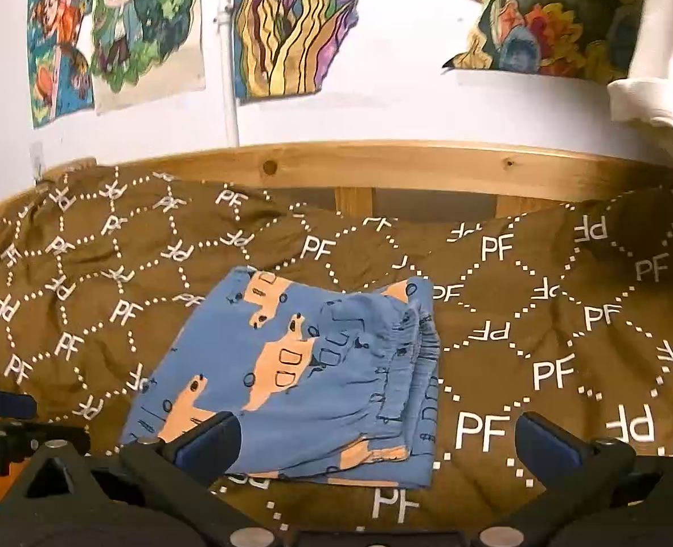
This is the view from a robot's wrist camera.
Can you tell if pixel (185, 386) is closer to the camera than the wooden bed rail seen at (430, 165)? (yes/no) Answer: yes
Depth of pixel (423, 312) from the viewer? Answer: 28.4 cm
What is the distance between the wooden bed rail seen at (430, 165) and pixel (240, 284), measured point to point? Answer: 24.7 cm
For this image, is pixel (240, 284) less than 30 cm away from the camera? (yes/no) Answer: no
